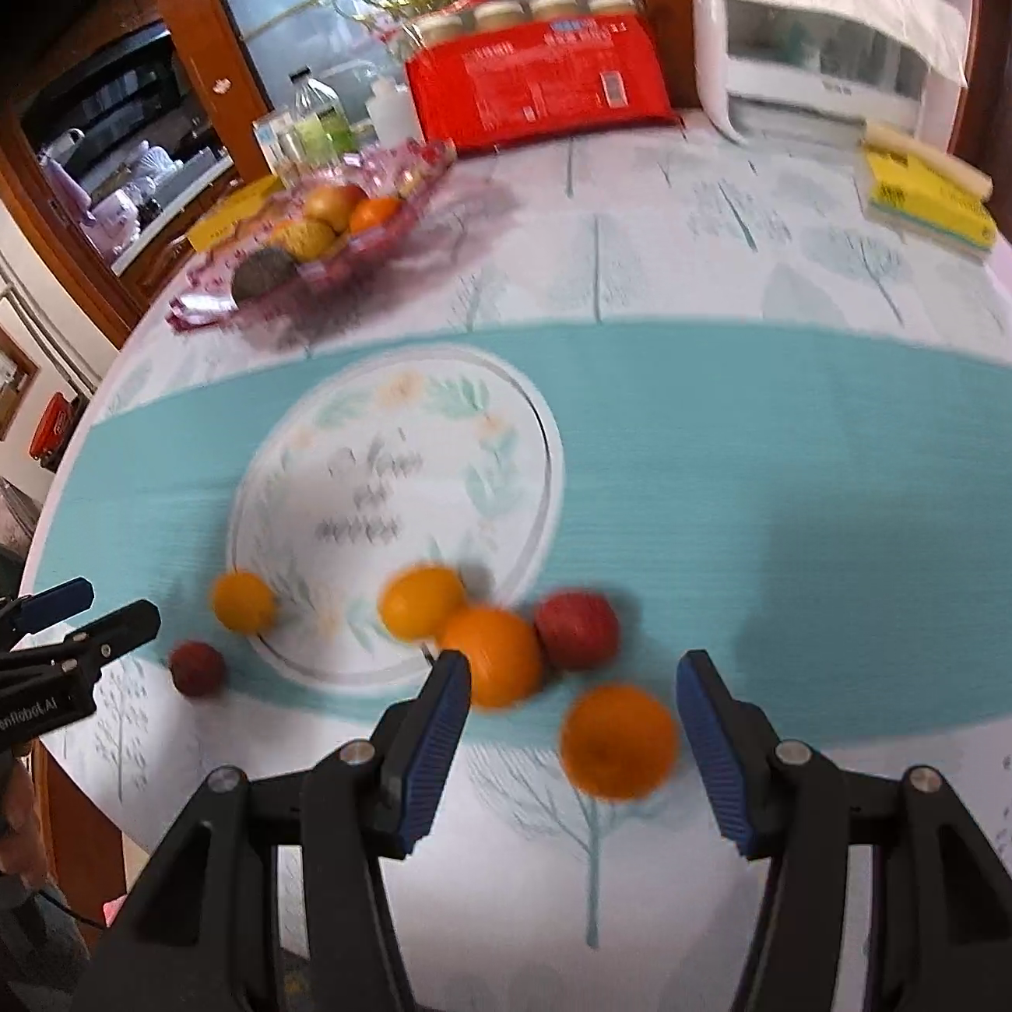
Q1. If the red fruit at [578, 629] and the small orange at [420, 602] swapped places, which one would move rightward in the picture, the red fruit at [578, 629] or the small orange at [420, 602]?
[1] the red fruit [2] the small orange
A1. 2

Q2. From which side of the photo should a sideways-moving cover start so that the small orange at [420, 602] stays visible longer than the red fruit at [578, 629], left or right?
[1] right [2] left
A2. 1

